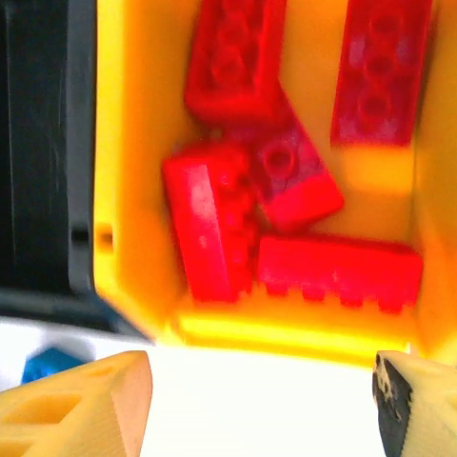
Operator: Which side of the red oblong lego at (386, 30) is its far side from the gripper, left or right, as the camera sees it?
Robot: right
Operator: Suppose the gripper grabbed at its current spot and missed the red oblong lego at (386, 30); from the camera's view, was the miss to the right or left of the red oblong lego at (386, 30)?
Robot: left
